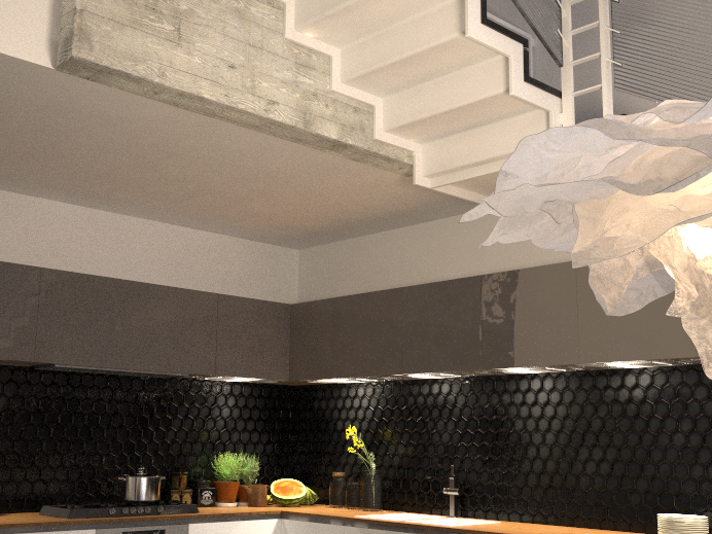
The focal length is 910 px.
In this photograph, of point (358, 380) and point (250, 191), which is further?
point (358, 380)

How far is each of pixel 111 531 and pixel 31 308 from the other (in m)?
1.28

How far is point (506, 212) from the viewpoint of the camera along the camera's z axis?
174cm

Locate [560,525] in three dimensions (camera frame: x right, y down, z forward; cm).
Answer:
(109, 138, 490)

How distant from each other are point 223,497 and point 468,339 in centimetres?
201

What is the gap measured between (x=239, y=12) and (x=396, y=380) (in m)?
2.77

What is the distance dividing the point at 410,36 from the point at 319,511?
300 cm

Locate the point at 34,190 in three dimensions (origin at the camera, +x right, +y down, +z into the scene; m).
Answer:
(-1.88, -0.44, 5.27)

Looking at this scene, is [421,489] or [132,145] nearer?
[132,145]

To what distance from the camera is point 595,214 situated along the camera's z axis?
1753mm

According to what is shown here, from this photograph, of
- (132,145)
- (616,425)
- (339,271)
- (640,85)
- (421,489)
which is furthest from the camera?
(339,271)

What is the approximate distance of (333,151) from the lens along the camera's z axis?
4506 mm

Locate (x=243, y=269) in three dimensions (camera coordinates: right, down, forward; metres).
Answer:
(-0.80, 0.01, 6.44)

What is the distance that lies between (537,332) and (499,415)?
74 centimetres

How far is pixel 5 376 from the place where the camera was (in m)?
5.13

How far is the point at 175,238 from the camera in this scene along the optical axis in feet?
19.9

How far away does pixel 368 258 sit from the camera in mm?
6280

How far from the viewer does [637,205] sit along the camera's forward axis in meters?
1.68

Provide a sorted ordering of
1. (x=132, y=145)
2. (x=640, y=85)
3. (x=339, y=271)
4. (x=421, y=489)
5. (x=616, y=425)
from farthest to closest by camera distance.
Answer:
(x=339, y=271), (x=421, y=489), (x=616, y=425), (x=132, y=145), (x=640, y=85)

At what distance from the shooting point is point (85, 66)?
3.50 meters

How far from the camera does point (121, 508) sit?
4992mm

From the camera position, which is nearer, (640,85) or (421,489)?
(640,85)

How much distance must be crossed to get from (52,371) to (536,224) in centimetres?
407
